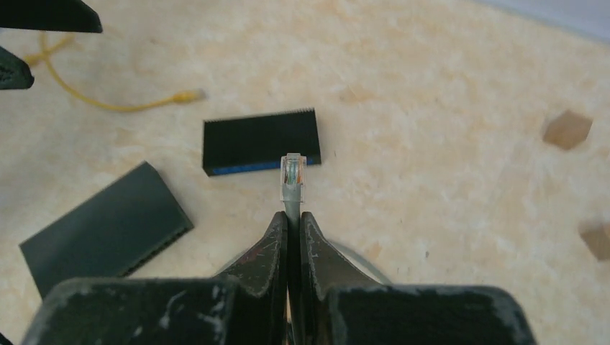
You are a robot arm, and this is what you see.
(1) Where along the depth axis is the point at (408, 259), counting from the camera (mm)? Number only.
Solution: 337
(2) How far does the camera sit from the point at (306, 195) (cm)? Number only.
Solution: 37.0
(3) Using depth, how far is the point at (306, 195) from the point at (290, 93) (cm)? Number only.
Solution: 15.0
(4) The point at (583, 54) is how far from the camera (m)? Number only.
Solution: 0.433
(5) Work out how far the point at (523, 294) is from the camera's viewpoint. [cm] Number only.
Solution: 31.8
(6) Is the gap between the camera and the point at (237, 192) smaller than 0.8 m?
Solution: Yes.
